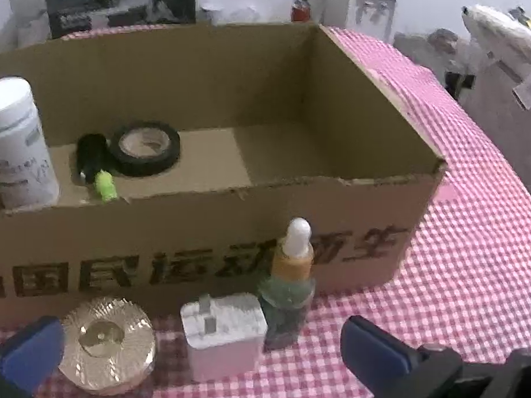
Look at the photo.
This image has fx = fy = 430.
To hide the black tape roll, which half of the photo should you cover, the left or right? Left
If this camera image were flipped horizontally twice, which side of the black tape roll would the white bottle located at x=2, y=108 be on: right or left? Left
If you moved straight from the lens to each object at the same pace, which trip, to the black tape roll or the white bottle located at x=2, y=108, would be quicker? The white bottle
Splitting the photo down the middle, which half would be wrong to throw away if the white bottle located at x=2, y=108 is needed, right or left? Left
